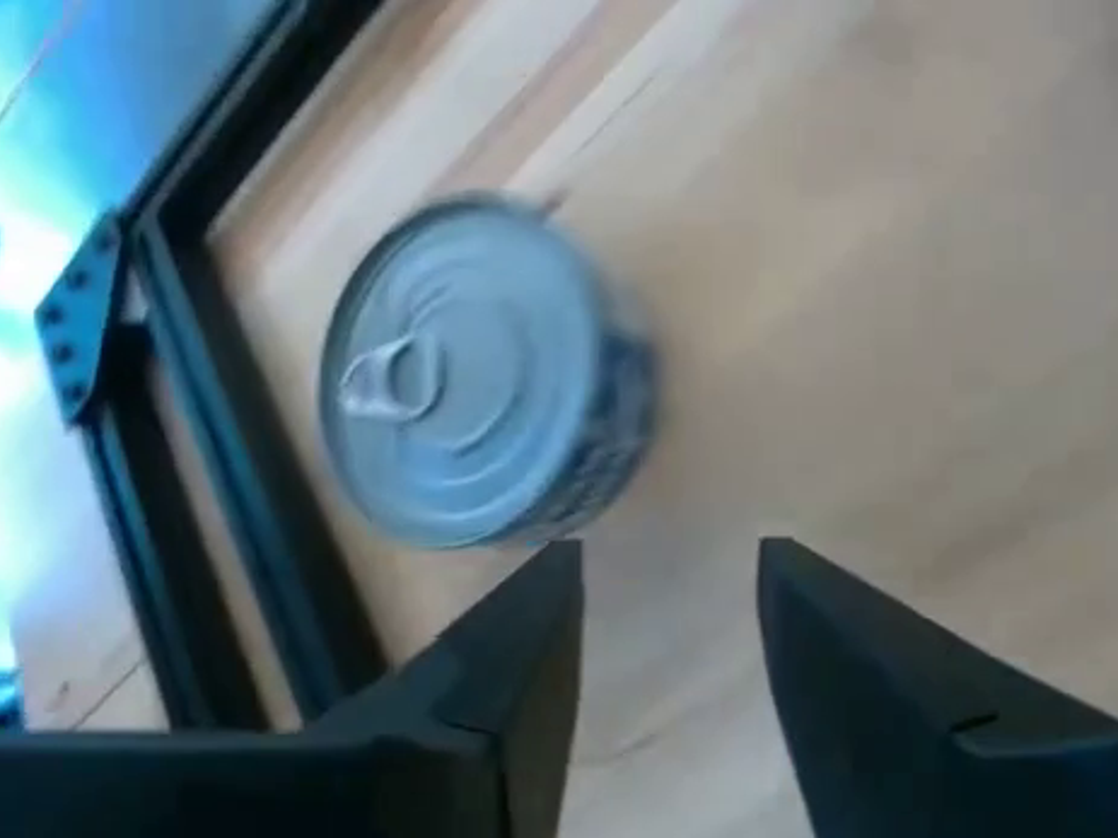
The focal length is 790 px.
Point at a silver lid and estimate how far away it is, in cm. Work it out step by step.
Position in the image: (462, 370)
Endpoints: (396, 537), (520, 207)
Span in pixels = sqrt((520 - 396)^2 + (537 - 207)^2) = 353 px
True span ≈ 8.2 cm
Distance = focal length * true span / span in pixels = 790 * 8.2 / 353 = 18.4 cm
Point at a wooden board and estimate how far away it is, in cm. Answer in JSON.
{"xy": [981, 225], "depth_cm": 16.2}
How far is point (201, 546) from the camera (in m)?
0.256
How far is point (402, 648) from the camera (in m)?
0.224
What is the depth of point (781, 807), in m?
0.167
